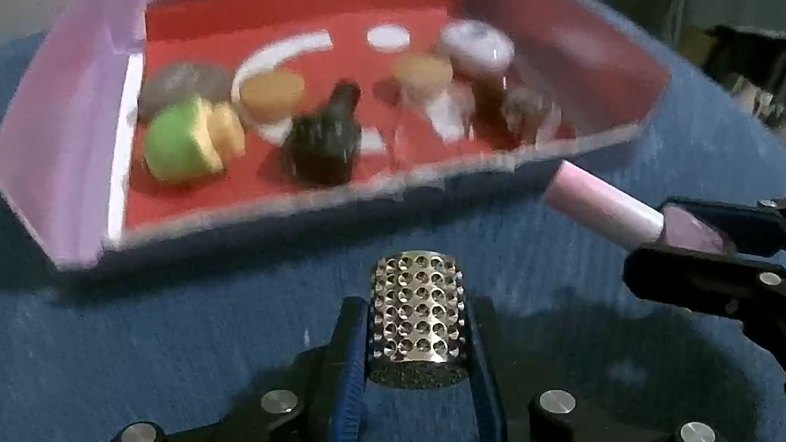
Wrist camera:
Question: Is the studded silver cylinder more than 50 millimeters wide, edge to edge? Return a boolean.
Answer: False

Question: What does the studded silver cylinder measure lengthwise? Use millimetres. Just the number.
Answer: 36

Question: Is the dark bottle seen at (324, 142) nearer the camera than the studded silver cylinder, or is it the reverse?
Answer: studded silver cylinder

